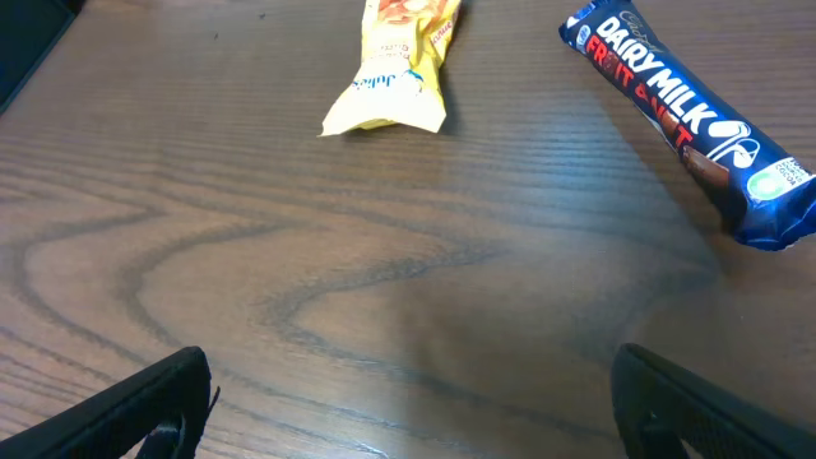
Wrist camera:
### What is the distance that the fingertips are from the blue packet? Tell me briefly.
0.145m, roughly.

